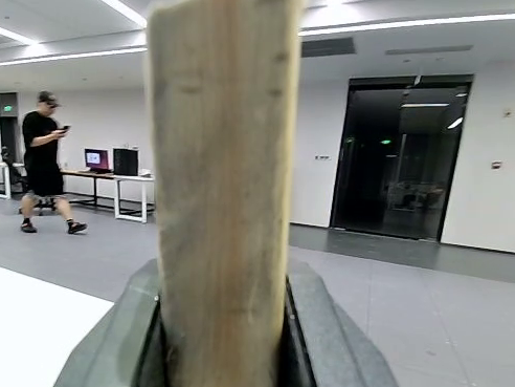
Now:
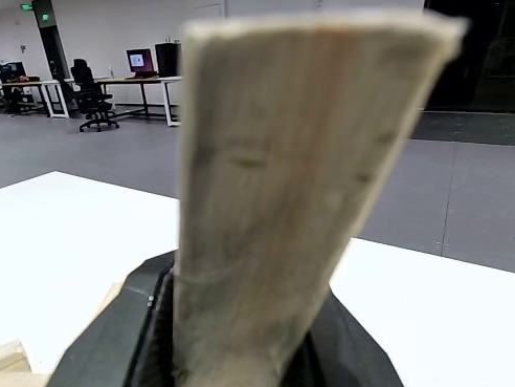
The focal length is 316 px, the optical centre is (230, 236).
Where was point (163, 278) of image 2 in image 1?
on the gripper
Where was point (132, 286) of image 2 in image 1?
on the gripper
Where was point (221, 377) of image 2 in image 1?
moved
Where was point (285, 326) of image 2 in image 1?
on the gripper
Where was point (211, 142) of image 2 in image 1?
on the gripper
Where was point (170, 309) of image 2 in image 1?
on the gripper
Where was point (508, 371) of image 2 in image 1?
out of view
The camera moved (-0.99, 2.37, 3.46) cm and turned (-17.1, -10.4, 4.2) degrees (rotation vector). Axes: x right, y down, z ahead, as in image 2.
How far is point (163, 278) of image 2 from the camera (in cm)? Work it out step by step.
Match in image 1: it moves with the camera, so can't triangulate
Depth ≈ 7.1 cm
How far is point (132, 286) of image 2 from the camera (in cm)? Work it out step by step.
Match in image 1: it moves with the camera, so can't triangulate
Depth ≈ 6.9 cm
